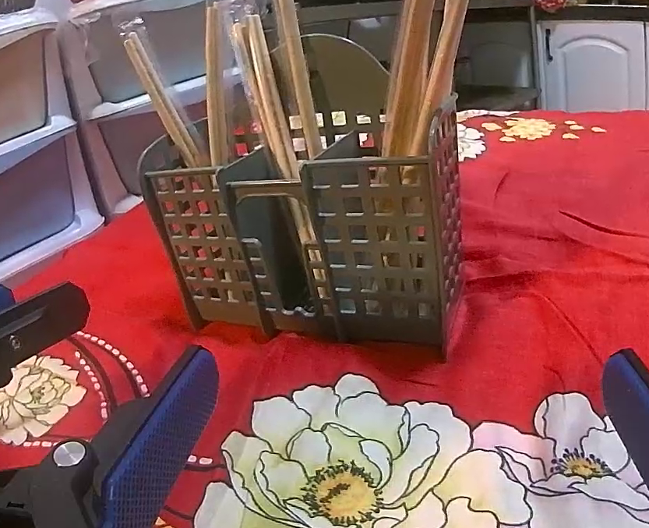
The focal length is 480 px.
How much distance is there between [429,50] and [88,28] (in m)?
0.597

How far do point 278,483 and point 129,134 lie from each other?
2.229 feet

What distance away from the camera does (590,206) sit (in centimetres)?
32.7

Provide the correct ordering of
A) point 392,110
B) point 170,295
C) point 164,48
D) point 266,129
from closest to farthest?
point 392,110 → point 266,129 → point 170,295 → point 164,48

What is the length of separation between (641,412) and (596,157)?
413mm

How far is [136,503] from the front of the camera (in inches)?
2.94

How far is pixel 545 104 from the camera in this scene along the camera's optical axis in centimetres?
163.5

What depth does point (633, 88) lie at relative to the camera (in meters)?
1.350

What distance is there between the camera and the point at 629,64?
1.317 meters

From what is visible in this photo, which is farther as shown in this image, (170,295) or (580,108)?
(580,108)

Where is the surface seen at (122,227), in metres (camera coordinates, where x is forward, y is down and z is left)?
(0.505, -0.036, 0.229)

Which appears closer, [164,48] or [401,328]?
[401,328]

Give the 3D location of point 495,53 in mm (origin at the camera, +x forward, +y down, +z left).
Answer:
(1671, -832, -655)

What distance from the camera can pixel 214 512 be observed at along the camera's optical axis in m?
0.177

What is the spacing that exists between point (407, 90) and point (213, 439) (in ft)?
0.605

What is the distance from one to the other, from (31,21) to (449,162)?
0.653 meters

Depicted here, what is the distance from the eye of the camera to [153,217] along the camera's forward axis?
279mm

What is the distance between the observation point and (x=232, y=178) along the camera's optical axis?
24.7cm

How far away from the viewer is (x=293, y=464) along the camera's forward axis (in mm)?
193

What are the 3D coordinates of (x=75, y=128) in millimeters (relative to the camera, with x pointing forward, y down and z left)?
(649, -195, 394)

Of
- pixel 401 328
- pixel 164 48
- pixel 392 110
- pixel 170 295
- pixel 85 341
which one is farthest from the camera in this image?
pixel 164 48

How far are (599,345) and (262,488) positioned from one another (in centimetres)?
17.1
